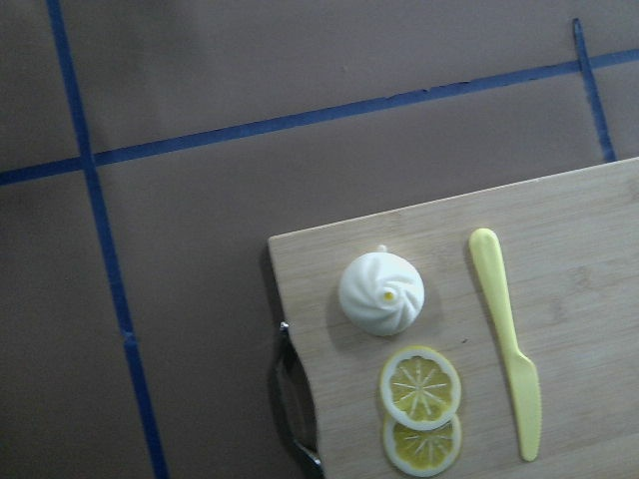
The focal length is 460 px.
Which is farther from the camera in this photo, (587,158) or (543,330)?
(587,158)

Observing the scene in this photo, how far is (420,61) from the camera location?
1.214 ft

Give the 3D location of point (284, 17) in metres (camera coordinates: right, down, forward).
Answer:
(-0.028, -0.177, 0.365)

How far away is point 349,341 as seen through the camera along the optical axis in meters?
0.34

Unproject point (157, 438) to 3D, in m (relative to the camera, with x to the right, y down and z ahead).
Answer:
(-0.120, 0.145, 0.343)

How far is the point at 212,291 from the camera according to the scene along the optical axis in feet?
1.15

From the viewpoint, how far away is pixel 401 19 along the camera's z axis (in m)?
0.37

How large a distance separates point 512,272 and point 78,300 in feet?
1.06

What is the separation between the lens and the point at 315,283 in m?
0.34

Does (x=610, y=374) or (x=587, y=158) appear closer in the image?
(x=610, y=374)

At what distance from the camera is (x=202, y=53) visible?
0.36m

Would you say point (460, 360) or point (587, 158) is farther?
point (587, 158)

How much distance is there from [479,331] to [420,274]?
0.06m

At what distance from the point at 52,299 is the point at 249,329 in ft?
0.48

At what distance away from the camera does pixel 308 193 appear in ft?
1.18

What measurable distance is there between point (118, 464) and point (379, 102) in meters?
0.34

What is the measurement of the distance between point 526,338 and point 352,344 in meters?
0.13

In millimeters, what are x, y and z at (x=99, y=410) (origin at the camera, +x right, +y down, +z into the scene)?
(-162, 124, 341)

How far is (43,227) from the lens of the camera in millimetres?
346

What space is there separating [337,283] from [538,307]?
15.2 centimetres

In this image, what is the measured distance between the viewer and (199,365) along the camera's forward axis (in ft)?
1.14
